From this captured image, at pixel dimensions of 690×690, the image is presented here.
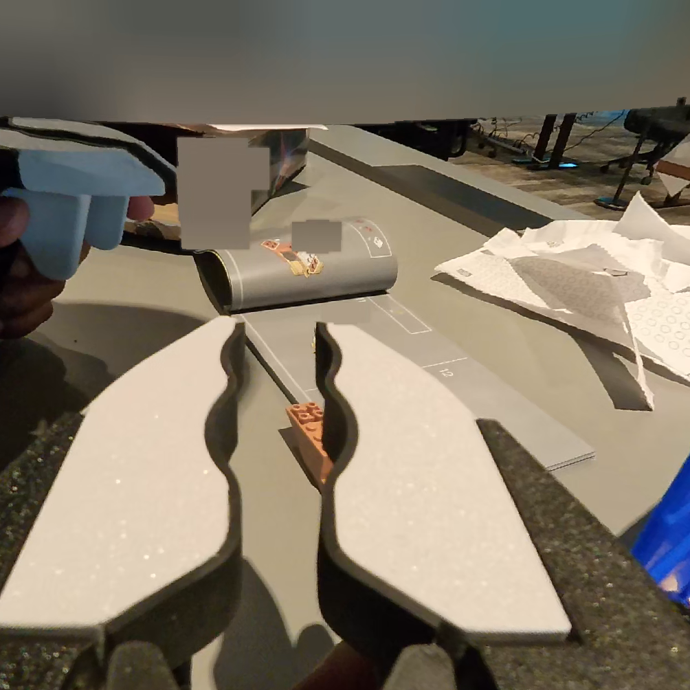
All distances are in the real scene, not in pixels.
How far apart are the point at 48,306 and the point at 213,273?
149mm

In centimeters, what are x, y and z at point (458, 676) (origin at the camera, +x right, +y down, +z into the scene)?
(1.2, 3.9, 6.5)

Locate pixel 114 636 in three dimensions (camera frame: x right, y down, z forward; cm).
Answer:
(-2.7, 3.3, 5.9)

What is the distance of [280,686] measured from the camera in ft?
0.55

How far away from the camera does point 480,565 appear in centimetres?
7.2

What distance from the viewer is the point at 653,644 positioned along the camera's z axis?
66 millimetres

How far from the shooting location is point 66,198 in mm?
219

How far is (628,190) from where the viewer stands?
455.3cm

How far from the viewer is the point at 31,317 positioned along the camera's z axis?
275mm

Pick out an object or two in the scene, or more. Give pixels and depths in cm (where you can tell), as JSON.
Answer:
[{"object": "booklet", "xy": [497, 405]}, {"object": "brown brick", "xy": [304, 433], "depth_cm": 24.6}]

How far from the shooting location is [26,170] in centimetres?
20.5

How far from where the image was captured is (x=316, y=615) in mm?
191
